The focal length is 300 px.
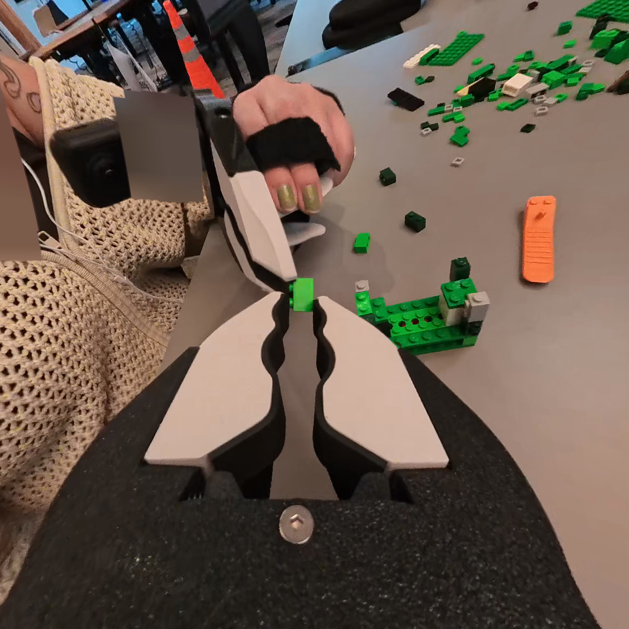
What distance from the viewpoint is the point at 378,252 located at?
25.2 cm

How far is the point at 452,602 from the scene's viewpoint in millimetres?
42

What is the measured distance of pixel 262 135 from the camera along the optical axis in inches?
6.44

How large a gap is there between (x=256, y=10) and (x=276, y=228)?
5.70 m

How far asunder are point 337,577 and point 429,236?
244mm

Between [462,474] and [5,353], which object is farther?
[5,353]

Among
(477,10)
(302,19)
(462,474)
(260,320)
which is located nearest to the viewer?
(462,474)

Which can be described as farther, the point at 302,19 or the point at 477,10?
the point at 302,19

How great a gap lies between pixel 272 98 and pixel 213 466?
0.20 meters

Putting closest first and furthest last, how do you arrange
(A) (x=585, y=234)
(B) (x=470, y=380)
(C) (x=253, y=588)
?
(C) (x=253, y=588), (B) (x=470, y=380), (A) (x=585, y=234)

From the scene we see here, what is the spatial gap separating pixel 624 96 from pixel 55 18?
5.37 metres

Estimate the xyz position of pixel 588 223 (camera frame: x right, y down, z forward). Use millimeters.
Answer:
(186, -61, 213)

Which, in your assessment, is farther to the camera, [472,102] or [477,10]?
[477,10]

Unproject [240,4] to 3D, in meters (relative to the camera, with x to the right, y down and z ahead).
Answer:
(-0.169, -0.696, 0.672)

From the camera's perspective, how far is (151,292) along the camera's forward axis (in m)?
0.33

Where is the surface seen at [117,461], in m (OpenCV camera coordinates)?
(-0.042, 0.031, 0.059)

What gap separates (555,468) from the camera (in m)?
0.15

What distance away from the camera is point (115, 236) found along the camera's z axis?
0.28 meters

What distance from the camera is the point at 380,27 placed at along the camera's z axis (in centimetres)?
56.6

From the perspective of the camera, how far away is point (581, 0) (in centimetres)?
36.5

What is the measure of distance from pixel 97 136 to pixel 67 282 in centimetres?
12.3

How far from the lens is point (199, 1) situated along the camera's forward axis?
1.765ft

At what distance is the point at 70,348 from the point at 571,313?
1.152 feet
